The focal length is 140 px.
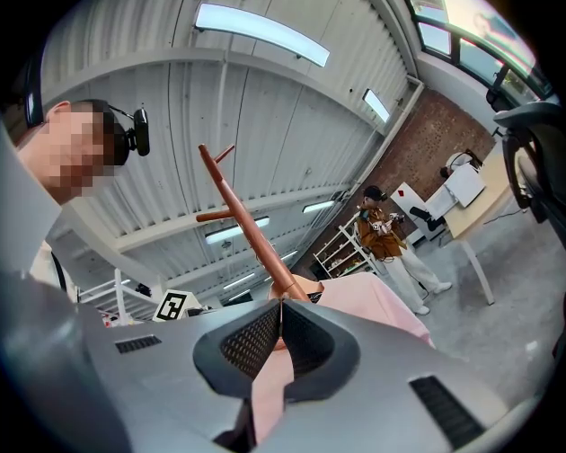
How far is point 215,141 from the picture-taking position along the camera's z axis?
1.358m

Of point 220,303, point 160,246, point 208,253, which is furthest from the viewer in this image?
point 220,303

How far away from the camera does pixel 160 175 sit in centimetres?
122.5

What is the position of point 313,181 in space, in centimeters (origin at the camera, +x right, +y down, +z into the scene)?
(73.8, -111.7, 322.2)

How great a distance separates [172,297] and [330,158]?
3.433 metres

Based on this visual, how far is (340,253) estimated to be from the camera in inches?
193.63

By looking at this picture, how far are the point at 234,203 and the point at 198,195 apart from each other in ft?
6.275

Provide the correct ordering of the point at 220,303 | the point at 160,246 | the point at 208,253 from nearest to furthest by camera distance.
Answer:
the point at 160,246
the point at 208,253
the point at 220,303

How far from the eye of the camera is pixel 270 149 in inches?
74.65

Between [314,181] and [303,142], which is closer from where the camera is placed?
[303,142]

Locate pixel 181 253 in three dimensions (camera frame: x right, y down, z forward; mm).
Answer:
(-2111, 562, 2422)

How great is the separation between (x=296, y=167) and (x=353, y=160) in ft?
7.124

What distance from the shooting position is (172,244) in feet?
6.850

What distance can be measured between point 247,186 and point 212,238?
41.30 inches

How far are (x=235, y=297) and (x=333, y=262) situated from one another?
4.440 metres

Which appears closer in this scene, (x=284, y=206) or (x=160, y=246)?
(x=160, y=246)

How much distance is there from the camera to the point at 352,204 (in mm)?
4485

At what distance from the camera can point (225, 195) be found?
0.293m

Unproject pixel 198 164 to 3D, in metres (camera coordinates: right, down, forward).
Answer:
(-1.043, -0.777, 1.439)

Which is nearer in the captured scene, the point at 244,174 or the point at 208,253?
the point at 244,174

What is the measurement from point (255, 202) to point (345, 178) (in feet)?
10.167

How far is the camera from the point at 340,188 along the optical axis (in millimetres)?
4122

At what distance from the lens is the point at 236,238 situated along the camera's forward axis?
3260 mm
